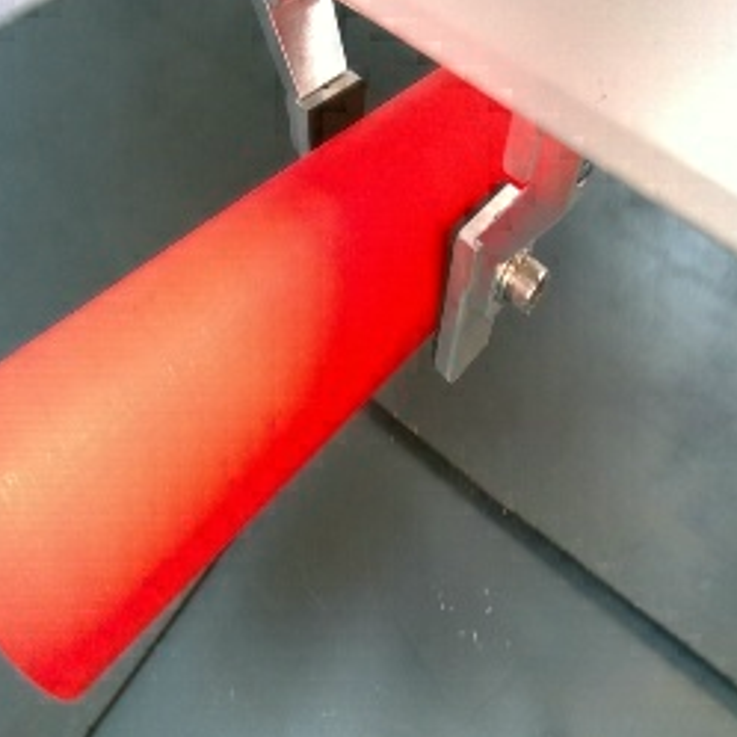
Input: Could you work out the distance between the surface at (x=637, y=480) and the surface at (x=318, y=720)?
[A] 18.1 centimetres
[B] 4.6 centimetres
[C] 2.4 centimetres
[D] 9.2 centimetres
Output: [A] 18.1 centimetres
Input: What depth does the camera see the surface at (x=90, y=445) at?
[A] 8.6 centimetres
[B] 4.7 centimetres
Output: [A] 8.6 centimetres
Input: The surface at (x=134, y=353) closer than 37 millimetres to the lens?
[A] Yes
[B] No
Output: [B] No
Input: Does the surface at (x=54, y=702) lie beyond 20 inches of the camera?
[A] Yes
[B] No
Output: [B] No
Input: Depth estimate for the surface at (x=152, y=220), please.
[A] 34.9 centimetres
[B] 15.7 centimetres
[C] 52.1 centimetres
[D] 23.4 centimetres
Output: [D] 23.4 centimetres
